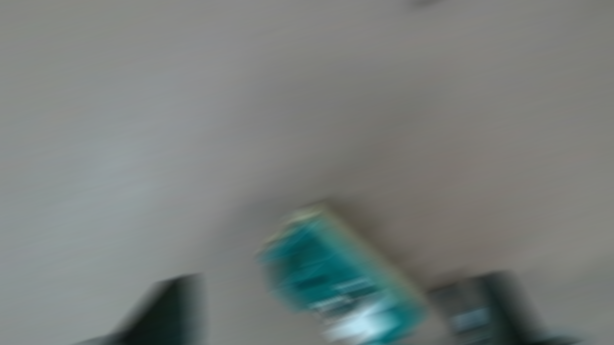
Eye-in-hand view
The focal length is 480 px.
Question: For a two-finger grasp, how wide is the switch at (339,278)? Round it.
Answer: 5cm

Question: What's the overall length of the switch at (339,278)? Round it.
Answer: 12cm

